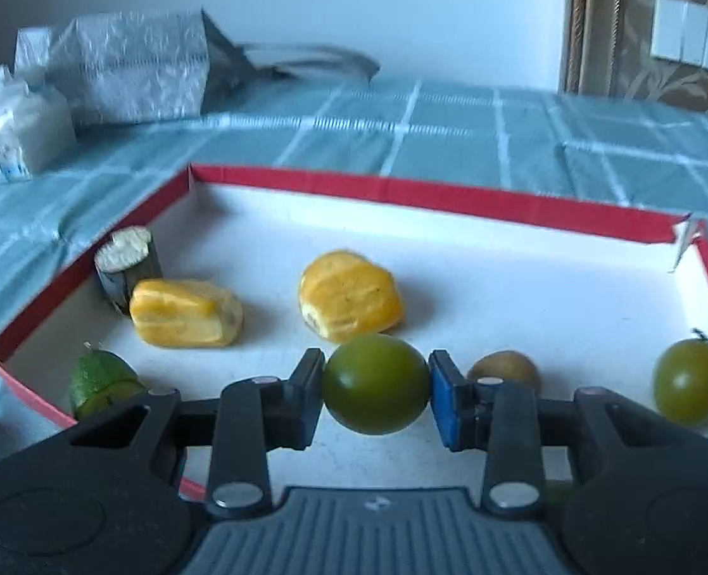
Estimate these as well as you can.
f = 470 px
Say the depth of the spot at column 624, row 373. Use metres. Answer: 0.181
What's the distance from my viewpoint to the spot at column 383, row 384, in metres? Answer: 0.121
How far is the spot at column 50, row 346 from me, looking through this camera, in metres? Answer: 0.203
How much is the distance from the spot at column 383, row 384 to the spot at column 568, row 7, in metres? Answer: 0.593
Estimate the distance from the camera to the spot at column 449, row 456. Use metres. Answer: 0.165
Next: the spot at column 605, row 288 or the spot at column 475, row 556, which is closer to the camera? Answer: spot at column 475, row 556
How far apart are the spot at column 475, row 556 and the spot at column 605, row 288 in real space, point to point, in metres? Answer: 0.212
